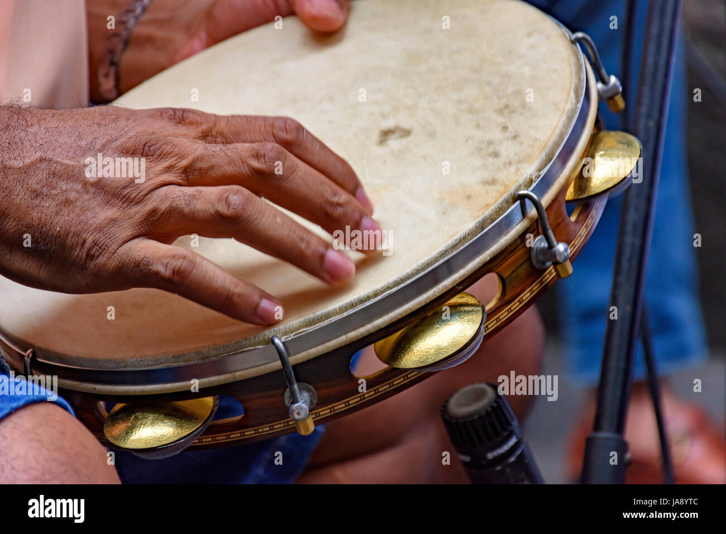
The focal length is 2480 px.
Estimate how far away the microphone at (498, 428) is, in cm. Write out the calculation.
Edge pixels: (470, 384), (515, 484)
Real size across the view ≈ 5.8 cm
Size in the image = √((515 - 470)² + (484 - 384)²) = 110 px
Distance = focal length · real size / size in the image = 2480 · 5.8 / 110 = 130.8 cm
